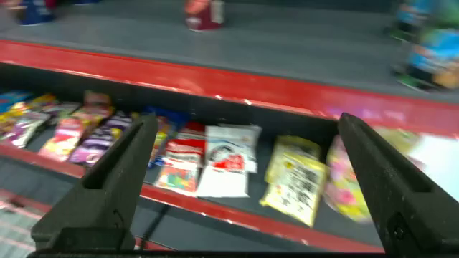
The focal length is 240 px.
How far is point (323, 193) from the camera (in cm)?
64.0
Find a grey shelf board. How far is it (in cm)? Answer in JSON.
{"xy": [325, 46], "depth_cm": 38.2}
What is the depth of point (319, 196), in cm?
64.0
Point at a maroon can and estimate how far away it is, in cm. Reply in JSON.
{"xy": [204, 11], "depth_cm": 40.6}
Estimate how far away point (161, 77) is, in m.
0.362
